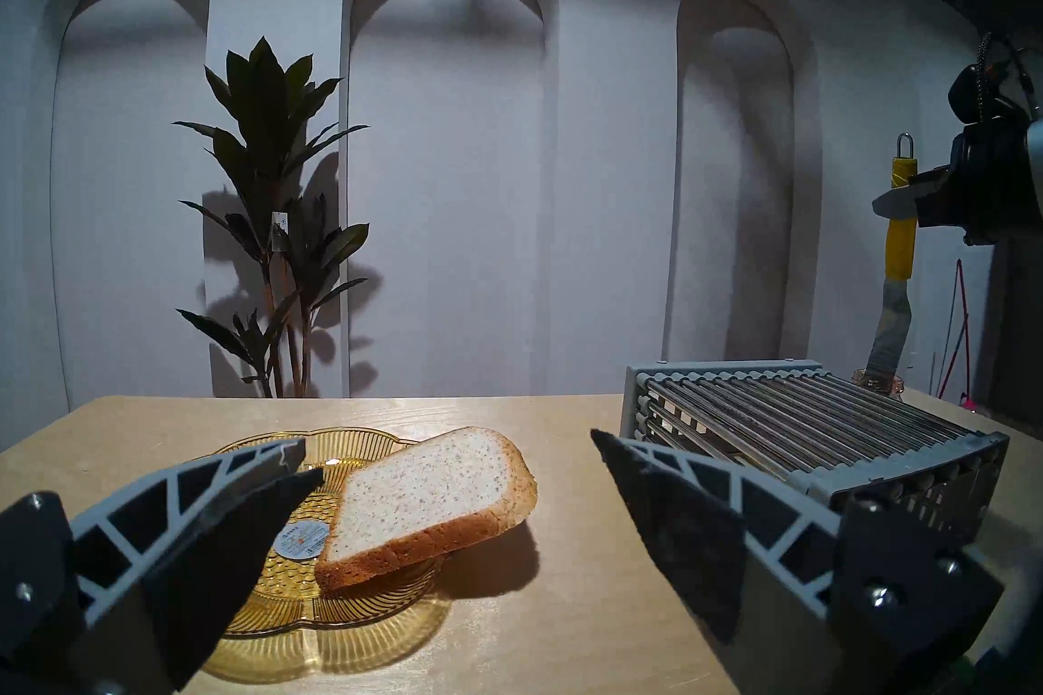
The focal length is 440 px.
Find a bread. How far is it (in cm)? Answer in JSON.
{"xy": [460, 486], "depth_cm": 26.6}
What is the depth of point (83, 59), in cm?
147.6
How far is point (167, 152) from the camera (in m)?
1.589
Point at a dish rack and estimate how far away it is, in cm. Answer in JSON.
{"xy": [834, 439], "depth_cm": 24.5}
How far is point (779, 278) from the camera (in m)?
1.982
